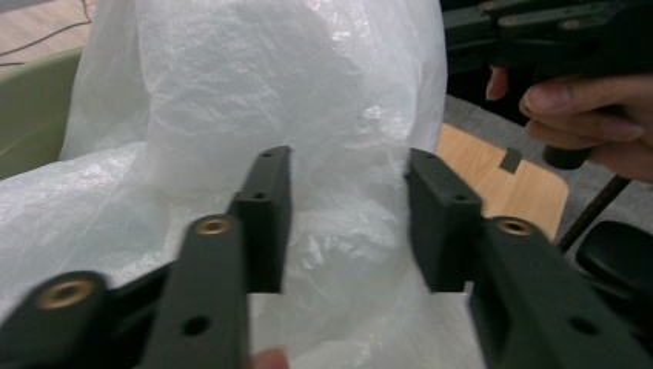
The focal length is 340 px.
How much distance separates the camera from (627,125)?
17.3 cm

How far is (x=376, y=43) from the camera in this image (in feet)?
0.348

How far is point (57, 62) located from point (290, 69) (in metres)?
0.163

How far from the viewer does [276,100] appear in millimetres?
112

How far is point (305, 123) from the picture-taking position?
110 millimetres

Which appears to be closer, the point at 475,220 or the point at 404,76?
the point at 475,220

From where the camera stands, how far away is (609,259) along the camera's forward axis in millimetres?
345

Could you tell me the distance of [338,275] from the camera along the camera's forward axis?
102 mm

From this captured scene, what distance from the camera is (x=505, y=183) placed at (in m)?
0.419

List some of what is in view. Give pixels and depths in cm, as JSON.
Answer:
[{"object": "bag", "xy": [308, 93], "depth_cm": 10.9}]

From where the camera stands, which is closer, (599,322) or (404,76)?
(599,322)

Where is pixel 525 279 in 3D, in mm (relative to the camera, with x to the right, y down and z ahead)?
(36, 17, 59)

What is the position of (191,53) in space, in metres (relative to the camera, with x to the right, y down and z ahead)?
(-0.048, -0.047, 0.117)

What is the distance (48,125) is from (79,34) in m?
2.087

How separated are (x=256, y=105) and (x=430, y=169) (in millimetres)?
62

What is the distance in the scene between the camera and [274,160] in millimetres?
97

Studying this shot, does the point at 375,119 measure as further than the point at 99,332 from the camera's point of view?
Yes

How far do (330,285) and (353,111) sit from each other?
0.054m
